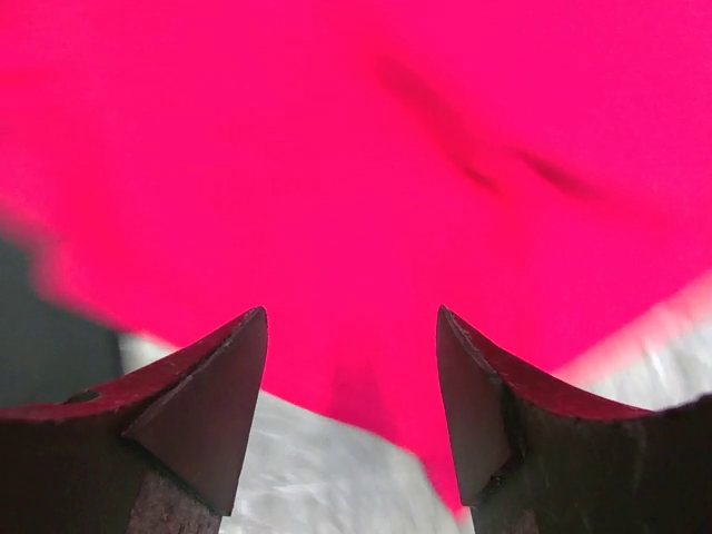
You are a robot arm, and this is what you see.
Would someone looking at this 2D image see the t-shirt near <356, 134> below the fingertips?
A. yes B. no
B
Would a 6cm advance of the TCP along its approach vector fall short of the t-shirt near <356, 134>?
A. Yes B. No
A
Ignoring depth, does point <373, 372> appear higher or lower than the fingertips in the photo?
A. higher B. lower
B
